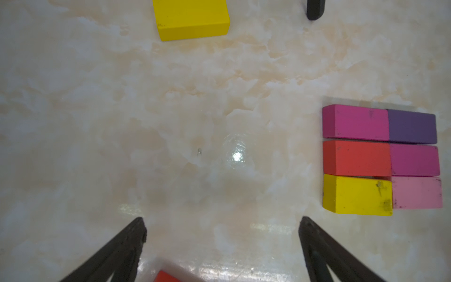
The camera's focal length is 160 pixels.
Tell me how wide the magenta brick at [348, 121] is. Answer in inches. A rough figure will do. ~1 in
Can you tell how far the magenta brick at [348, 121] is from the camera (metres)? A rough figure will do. ~0.14 m
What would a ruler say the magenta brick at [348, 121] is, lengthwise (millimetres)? ~62 mm
